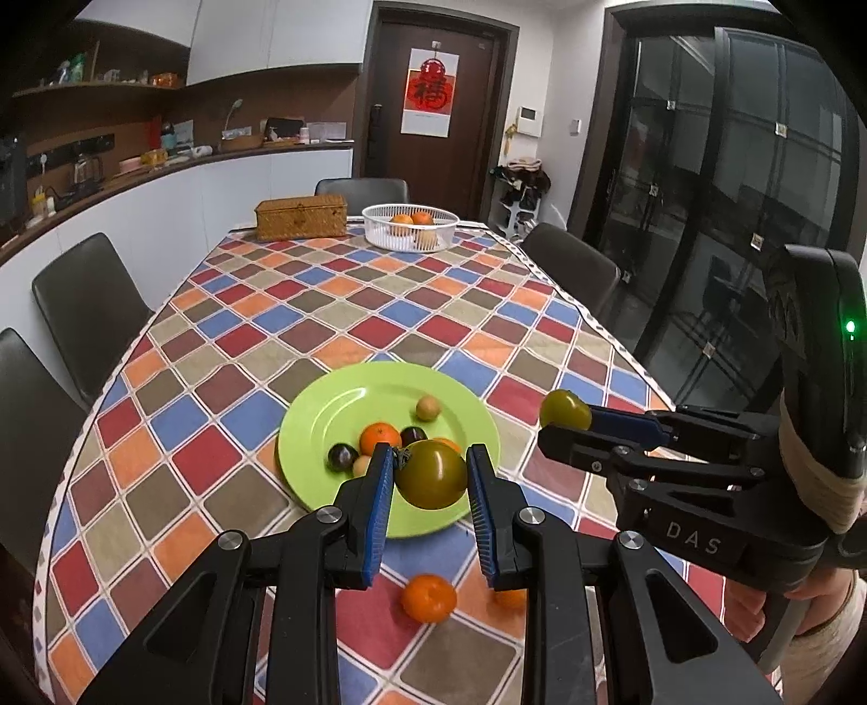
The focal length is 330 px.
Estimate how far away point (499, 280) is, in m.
0.712
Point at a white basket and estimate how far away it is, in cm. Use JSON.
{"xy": [409, 225], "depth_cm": 71.6}
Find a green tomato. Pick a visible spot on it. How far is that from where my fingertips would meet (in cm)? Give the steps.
Where the fingertips would meet: pixel (429, 455), depth ≈ 13.1 cm
Green tomato: pixel (432, 473), depth ≈ 11.5 cm
Forward = object depth - fingertip depth = 11.5 - 13.1 = -1.6 cm
Right of the fingertips ≈ 0.1 cm
Down from the fingertips ≈ 0.3 cm
Distance = √(forward² + right² + down²) = √((-1.6)² + 0.1² + 0.3²) = 1.6 cm
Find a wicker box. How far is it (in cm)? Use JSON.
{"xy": [301, 217], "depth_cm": 77.8}
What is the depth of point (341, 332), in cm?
48.4
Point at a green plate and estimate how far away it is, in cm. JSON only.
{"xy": [336, 407], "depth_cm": 35.3}
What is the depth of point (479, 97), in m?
1.761
